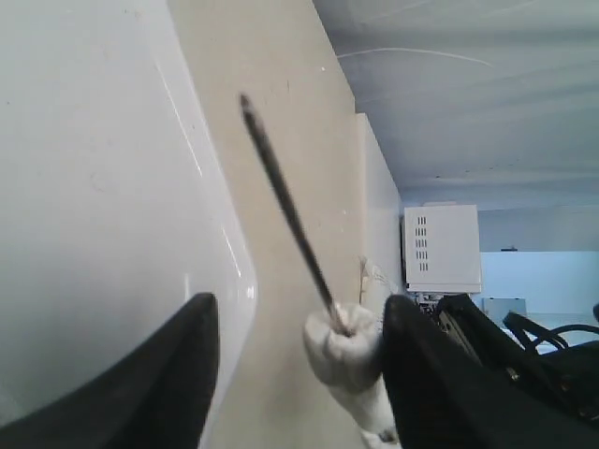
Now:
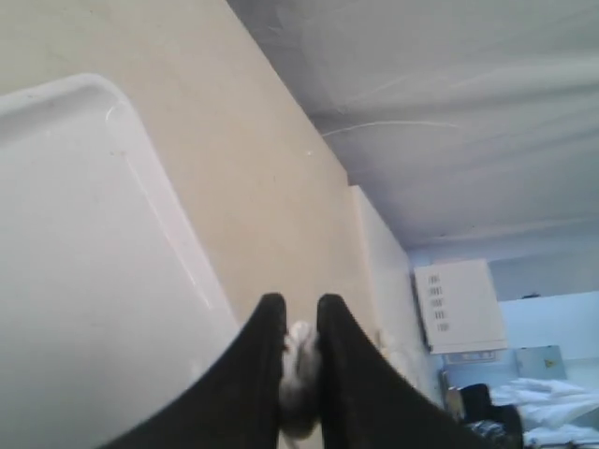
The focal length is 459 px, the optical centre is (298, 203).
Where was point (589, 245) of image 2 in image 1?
[578, 206]
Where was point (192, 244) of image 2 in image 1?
[201, 134]
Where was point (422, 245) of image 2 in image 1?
[416, 186]
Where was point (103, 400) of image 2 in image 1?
[104, 269]
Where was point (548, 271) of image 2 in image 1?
[531, 228]
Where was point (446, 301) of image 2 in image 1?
[430, 243]
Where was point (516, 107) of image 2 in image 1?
[541, 50]
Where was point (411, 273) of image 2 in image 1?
[400, 212]
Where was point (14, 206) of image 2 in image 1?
[20, 46]
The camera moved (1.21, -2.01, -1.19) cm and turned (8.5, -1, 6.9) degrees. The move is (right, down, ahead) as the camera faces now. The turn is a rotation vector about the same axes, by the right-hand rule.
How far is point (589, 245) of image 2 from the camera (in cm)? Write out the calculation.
In image 1: (578, 206)
Lens distortion: small
Without the rotation = (578, 206) rotated by (-8.5, 1, -6.9) degrees = (593, 240)
Parallax in y = 240 - 245 = -5 px, too small to triangulate
Depth by eye: about 187.0 cm
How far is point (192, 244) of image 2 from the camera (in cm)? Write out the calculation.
In image 1: (201, 134)
Lens distortion: small
Without the rotation = (201, 134) rotated by (-8.5, 1, -6.9) degrees = (207, 214)
Parallax in y = 214 - 244 = -30 px
Pixels from centre = 214 - 203 = 11 px
Depth = (focal length * move down - pixels from centre * move ahead) / parallax = (459 * (-2.01) - 11 * (-1.19)) / (-30) = (-922.59 - (-13.09)) / (-30) = -909.5 / (-30) = 30.3 cm
